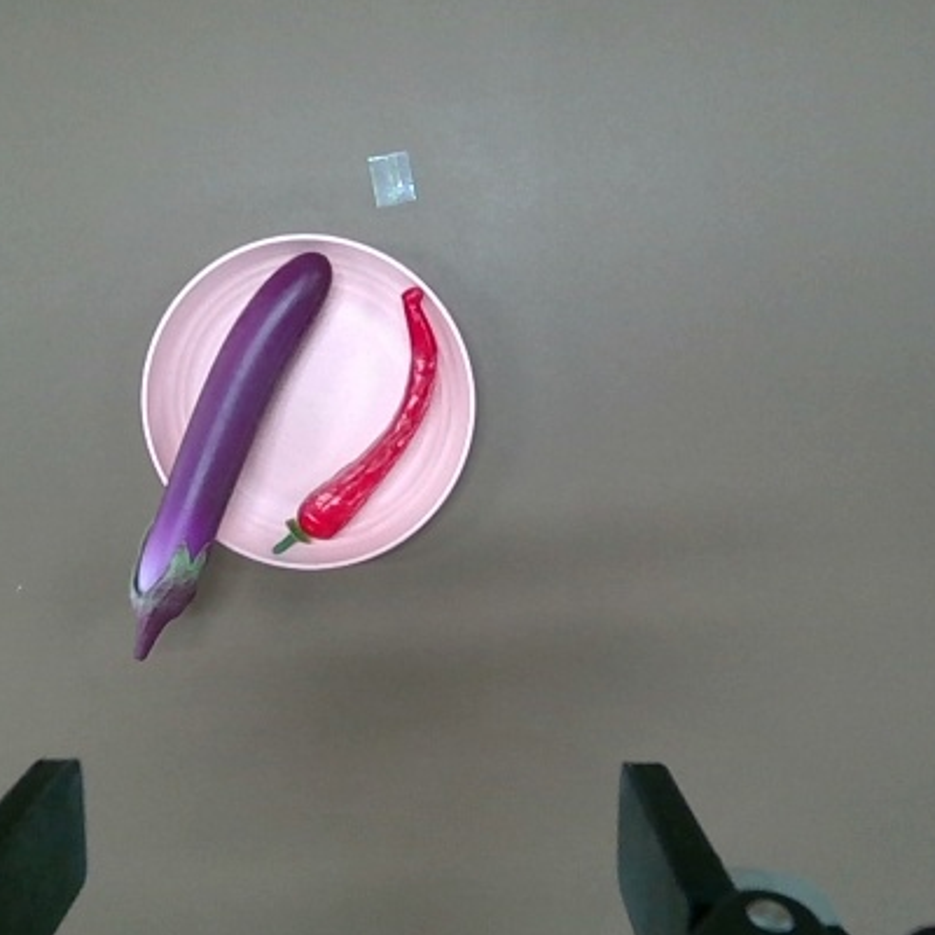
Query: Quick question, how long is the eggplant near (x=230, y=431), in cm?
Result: Looks like 23.4 centimeters.
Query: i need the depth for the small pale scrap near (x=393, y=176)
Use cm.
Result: That's 54.3 centimeters.
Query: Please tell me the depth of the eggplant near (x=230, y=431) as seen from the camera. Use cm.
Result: About 51.4 centimeters from the camera.
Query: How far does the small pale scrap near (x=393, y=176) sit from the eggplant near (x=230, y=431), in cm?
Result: My estimate is 18.1 centimeters.
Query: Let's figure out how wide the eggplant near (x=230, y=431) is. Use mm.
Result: The eggplant near (x=230, y=431): about 38 millimeters.
